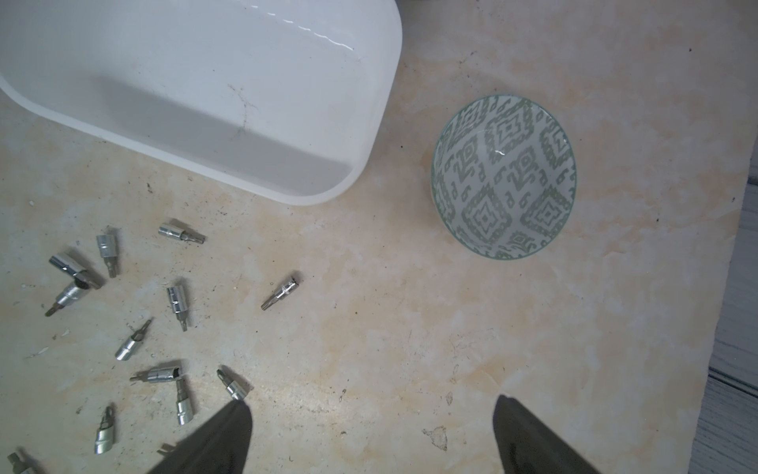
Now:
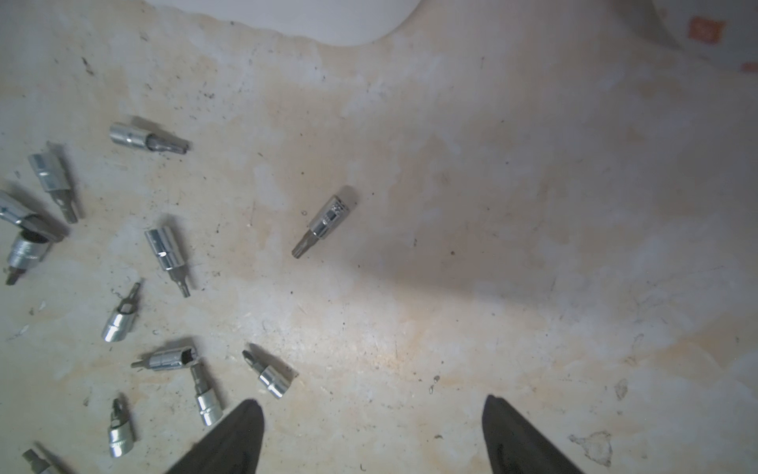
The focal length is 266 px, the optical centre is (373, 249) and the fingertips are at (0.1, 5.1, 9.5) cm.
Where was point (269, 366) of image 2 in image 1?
[234, 381]
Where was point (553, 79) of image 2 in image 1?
[407, 229]
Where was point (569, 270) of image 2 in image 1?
[418, 326]
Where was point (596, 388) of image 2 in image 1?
[436, 397]
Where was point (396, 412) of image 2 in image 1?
[317, 415]
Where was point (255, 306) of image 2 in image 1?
[230, 339]
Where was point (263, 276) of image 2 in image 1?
[239, 320]
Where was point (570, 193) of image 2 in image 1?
[417, 285]
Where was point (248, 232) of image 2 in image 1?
[234, 292]
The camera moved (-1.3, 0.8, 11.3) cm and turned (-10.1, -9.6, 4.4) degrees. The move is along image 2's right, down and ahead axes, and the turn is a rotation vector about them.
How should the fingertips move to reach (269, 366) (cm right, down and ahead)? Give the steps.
In image 1: (234, 381)
Lens distortion: small, but non-square pixels can throw off triangulation
Depth ≈ 15.4 cm
Right of the camera ≈ -6.1 cm
Down from the camera ≈ 6.3 cm
From the fingertips = (right, down, depth) - fingertips = (-6.1, 6.3, 15.4) - (0.1, 5.1, 9.5) = (-6.2, 1.2, 5.9) cm
If I closed now, would that point be between the fingertips? no
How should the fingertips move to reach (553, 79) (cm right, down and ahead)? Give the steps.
In image 1: (407, 229)
Lens distortion: small
With the camera's turn undone = (407, 229) rotated by (10.1, 9.6, -4.4) degrees = (452, 174)
Parallax in x = 452 - 553 = -101 px
Pixels from centre = 452 - 373 = 79 px
Depth = (focal length × move right - pixels from centre × move ahead) / parallax = (266 × (-1.3) - 79 × 11.3) / (-101) = (-345.8 - 892.7) / (-101) = -1238.5 / (-101) = 12.3 cm
Right of the camera ≈ 8.3 cm
Down from the camera ≈ -7.4 cm
From the fingertips = (right, down, depth) - fingertips = (8.3, -7.4, 12.3) - (0.1, 5.1, 9.5) = (8.2, -12.5, 2.8) cm
If I closed now, would that point be between the fingertips? no
